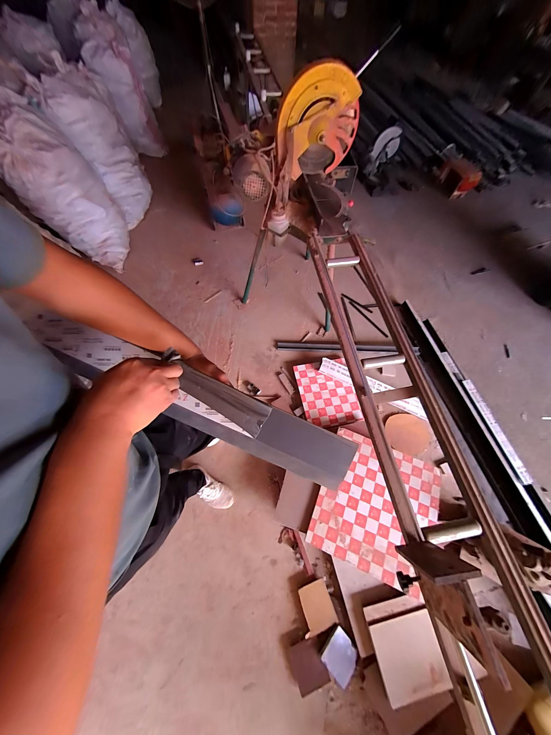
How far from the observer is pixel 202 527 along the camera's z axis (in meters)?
1.15

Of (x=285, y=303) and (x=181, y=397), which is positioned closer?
(x=181, y=397)

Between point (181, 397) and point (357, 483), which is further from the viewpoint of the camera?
point (357, 483)

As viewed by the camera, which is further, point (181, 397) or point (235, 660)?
point (235, 660)

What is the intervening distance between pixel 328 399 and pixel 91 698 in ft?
5.27

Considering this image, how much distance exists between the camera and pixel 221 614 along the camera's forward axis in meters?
1.02

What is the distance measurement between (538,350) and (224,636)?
2587mm

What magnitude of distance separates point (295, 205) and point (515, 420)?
1872 millimetres

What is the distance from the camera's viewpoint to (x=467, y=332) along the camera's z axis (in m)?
1.79

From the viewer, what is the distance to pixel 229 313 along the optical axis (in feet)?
5.93

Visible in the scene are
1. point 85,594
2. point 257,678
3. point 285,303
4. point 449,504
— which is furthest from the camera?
point 285,303

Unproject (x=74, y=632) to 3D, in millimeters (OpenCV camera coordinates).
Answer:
(-156, 206, 180)

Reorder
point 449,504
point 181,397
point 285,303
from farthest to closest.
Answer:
point 285,303 > point 449,504 > point 181,397

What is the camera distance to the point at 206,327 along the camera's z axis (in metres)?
1.75

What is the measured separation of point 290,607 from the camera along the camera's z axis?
1034 mm

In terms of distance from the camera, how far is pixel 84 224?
5.630 ft

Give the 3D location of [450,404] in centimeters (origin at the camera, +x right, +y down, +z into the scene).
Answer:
(114.1, 24.4, 151.8)

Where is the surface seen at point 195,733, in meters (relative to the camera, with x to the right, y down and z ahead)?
(-0.302, 1.385, 0.878)

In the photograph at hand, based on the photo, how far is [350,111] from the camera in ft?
2.99

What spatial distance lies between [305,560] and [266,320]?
145.2cm

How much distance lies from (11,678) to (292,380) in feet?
4.56

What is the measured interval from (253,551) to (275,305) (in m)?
1.53

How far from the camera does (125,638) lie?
1.00m
